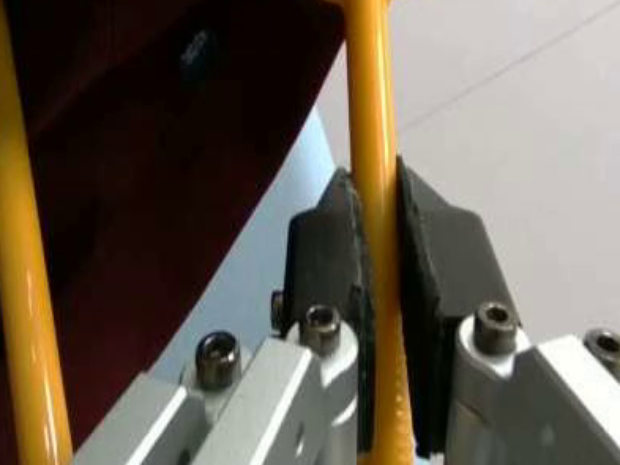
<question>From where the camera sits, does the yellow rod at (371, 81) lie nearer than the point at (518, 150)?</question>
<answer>Yes</answer>
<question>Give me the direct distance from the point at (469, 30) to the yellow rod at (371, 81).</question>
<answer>53.0 centimeters</answer>
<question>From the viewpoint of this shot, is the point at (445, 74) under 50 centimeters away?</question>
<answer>No</answer>
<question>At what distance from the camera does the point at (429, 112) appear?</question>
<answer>60.7 centimeters</answer>
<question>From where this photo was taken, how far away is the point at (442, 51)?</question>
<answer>61.6 centimeters</answer>
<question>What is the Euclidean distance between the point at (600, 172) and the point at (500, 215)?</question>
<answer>11.0 centimeters</answer>
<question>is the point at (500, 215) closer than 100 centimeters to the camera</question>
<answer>Yes</answer>
